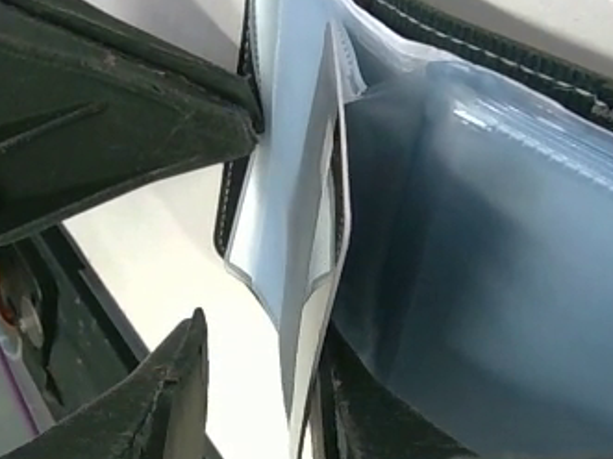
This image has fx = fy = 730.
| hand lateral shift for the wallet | 0.056 m right |
